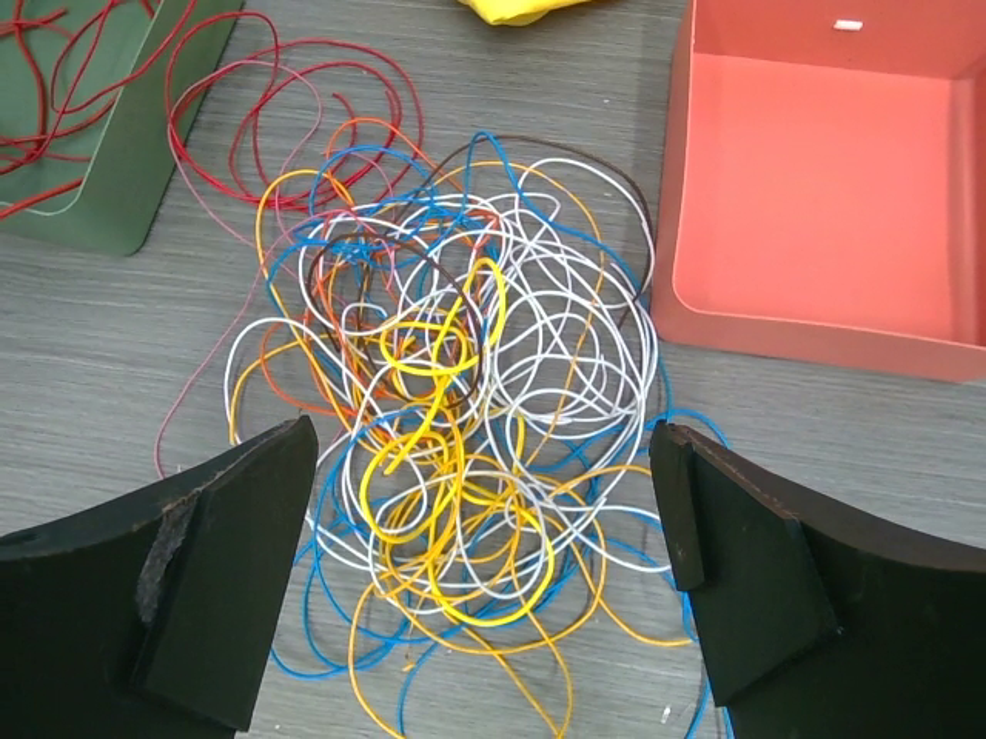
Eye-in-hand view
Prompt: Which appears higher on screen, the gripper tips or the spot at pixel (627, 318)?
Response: The spot at pixel (627, 318).

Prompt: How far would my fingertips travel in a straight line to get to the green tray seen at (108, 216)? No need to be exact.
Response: Around 29 cm.

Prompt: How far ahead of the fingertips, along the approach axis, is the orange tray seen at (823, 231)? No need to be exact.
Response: Around 20 cm.

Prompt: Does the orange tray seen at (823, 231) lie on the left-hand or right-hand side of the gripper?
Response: Right.

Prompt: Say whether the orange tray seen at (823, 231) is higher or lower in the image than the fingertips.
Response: Higher.

